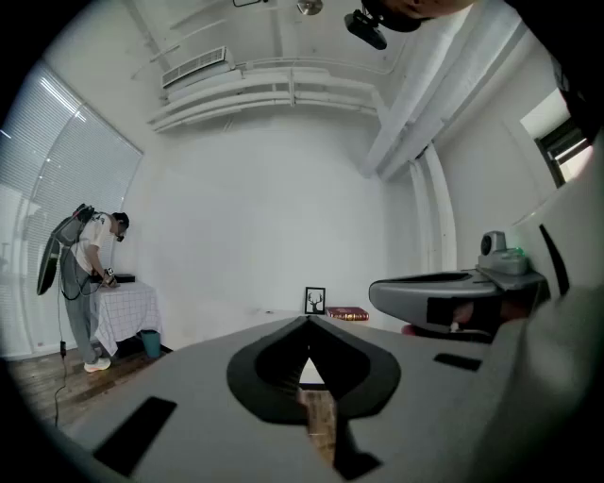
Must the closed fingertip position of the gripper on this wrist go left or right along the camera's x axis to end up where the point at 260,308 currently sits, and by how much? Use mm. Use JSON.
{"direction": "left", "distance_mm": 340}

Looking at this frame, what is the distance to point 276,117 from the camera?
1.387 metres

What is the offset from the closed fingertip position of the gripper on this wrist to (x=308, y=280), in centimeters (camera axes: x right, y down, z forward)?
(2.8, 24.0, 97.1)

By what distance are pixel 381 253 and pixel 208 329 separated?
5.419 ft

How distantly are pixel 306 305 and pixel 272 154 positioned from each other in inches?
56.11

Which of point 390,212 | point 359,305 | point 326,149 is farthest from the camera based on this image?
point 326,149

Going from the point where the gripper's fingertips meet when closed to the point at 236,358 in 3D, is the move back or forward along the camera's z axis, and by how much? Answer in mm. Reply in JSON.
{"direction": "back", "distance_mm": 62}

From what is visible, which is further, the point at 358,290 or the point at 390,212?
the point at 390,212

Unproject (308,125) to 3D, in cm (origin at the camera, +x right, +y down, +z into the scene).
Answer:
(5.2, -132.1, 133.8)

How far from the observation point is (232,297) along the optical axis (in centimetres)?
106.4

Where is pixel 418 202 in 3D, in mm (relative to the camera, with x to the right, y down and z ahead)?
(841, -298, 855)

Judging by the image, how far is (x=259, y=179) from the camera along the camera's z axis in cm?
123.3

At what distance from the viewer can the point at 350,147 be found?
1278 mm

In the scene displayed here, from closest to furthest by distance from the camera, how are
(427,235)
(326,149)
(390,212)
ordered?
(427,235) → (390,212) → (326,149)

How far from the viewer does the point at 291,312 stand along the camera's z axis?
1.004 metres

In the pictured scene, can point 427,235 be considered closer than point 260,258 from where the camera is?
Yes

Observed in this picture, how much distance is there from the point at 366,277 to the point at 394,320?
0.461 metres

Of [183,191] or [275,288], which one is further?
[183,191]

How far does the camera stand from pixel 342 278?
42.41 inches

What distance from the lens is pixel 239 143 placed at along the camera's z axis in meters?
1.328

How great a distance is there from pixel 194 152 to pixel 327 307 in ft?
7.478

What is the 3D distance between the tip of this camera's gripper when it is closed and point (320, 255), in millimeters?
1011

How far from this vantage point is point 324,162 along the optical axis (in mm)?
1245

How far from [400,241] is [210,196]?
182.4cm

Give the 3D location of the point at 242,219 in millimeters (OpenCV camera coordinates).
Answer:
(-534, -206, 1174)

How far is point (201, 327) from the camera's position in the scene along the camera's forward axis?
39.86 inches

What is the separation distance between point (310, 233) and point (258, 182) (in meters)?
0.683
